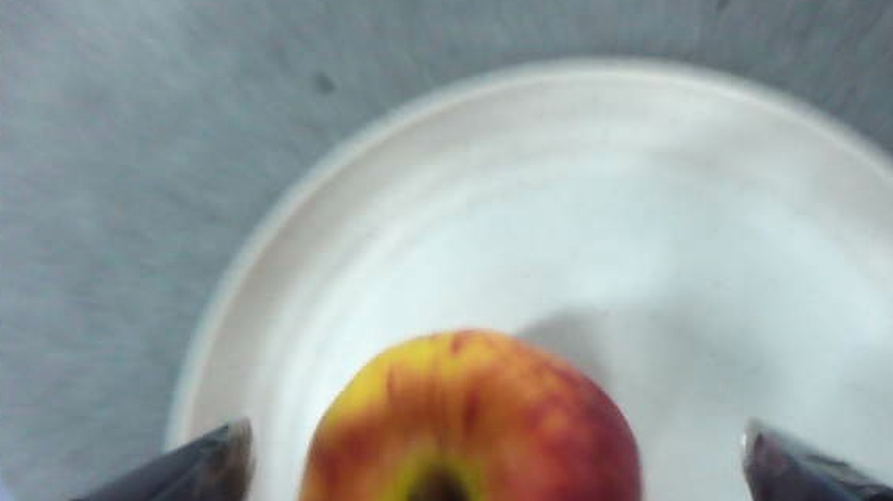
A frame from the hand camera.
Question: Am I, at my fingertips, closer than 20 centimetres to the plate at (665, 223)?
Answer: yes

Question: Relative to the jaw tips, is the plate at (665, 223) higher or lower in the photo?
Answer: higher

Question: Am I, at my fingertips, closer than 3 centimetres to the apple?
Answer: yes

